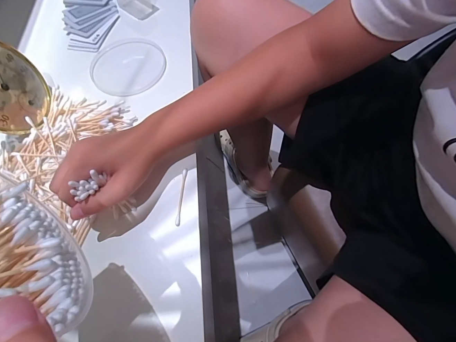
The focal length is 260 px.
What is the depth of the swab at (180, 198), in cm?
31.0
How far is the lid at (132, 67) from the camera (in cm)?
41.4
